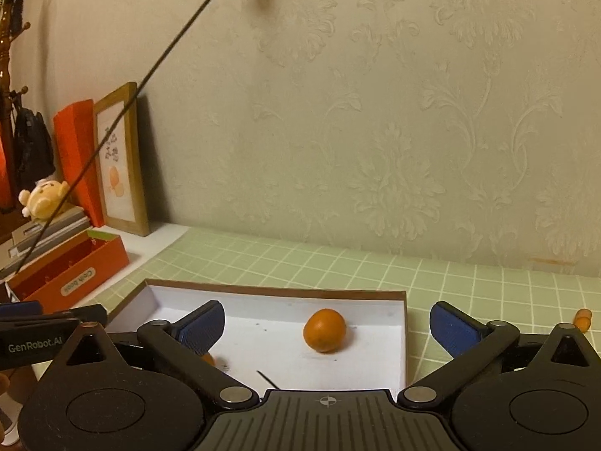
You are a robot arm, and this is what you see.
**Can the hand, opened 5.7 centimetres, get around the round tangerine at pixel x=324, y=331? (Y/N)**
Y

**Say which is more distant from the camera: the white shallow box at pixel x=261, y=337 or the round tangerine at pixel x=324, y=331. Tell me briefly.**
The white shallow box sits farther back.

